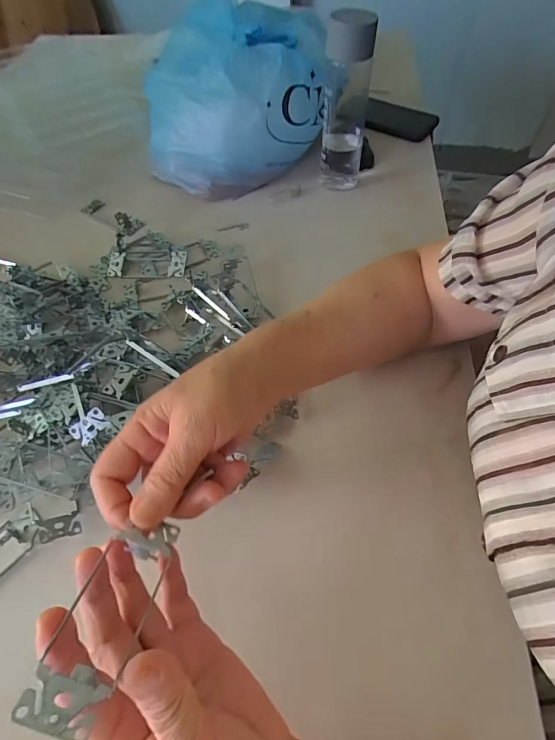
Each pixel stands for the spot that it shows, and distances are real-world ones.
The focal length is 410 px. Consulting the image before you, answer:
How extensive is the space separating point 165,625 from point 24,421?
0.243m

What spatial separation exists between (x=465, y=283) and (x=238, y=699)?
32.9cm

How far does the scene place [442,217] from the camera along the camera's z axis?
600 millimetres

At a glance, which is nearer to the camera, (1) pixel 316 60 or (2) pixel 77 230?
(1) pixel 316 60

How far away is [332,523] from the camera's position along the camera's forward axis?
0.364 meters

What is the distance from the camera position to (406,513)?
1.186 feet

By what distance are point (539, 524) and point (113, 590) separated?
25.4cm

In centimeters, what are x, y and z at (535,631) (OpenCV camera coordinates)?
(14.1, 14.2, 23.0)

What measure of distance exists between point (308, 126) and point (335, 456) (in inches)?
18.00

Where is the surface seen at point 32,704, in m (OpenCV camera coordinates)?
(-0.102, 0.140, 0.174)

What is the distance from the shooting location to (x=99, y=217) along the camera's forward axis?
0.596 m

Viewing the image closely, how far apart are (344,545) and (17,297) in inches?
16.78

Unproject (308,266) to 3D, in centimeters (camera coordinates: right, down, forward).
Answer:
(4.6, -15.3, 60.7)

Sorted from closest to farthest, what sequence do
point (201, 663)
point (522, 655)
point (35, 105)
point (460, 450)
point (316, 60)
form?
1. point (201, 663)
2. point (522, 655)
3. point (460, 450)
4. point (316, 60)
5. point (35, 105)

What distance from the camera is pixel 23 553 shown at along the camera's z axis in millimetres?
348

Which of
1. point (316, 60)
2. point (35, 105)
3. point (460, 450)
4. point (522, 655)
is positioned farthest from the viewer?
point (35, 105)

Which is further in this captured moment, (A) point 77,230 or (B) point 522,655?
(A) point 77,230

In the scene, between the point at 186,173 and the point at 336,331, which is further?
the point at 186,173

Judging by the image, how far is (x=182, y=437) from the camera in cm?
25.5

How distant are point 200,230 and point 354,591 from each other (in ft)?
1.562

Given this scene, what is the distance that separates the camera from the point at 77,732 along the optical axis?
0.171 m

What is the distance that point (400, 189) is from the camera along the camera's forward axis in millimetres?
607

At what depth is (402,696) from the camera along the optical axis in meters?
0.305
